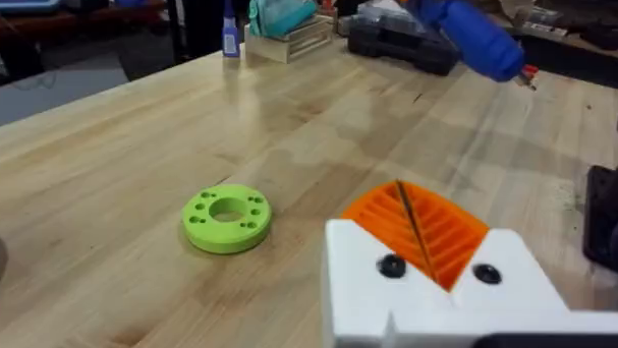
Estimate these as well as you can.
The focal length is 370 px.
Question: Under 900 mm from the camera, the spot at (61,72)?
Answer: no

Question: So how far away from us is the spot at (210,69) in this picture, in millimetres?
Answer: 723 mm

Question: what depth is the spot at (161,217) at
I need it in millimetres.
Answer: 397 mm

